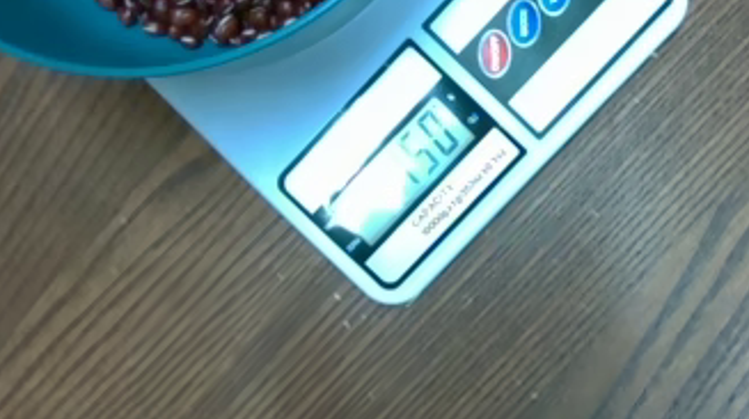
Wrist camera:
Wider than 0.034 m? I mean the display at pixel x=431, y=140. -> No
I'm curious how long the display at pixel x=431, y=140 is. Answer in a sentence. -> That's around 0.055 m.
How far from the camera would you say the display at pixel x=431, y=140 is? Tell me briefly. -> 0.254 m or so.
